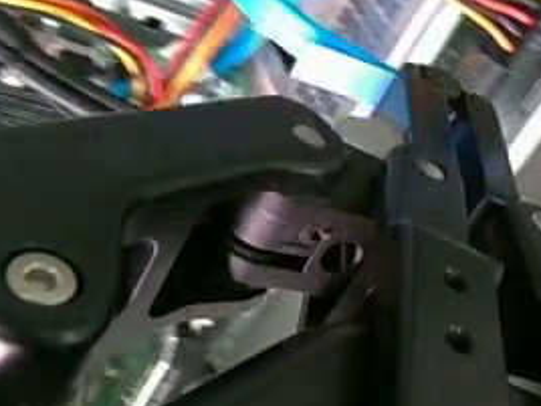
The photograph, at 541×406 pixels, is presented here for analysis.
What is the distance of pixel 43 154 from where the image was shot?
89 mm

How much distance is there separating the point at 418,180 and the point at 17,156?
2.25 inches

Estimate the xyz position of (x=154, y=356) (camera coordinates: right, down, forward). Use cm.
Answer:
(-4.7, 6.3, 34.1)

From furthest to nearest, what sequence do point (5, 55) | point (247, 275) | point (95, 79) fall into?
point (95, 79) → point (5, 55) → point (247, 275)

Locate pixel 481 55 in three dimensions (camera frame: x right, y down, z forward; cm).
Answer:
(5.1, -3.6, 18.9)

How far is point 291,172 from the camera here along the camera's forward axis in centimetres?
10.7

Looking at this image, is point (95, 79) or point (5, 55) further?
point (95, 79)

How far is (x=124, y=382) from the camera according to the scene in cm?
35.4

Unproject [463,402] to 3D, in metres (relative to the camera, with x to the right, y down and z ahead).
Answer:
(0.018, 0.019, 0.074)

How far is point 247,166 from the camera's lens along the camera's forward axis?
102 millimetres

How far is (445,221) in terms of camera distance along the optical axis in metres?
0.108

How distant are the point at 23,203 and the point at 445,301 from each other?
1.76 inches

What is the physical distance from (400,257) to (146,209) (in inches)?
1.15

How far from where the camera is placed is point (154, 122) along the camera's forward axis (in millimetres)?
101

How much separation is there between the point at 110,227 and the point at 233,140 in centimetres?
2.6

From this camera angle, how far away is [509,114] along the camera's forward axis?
0.662 ft

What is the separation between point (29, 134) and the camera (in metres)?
0.091

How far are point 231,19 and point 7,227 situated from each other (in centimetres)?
19.0

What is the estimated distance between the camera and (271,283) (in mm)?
119

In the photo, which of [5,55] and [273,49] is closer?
[5,55]

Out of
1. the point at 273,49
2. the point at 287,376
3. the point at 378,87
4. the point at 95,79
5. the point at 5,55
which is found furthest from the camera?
the point at 95,79

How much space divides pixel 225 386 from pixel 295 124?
46 mm

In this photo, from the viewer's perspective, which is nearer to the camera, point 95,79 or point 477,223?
point 477,223
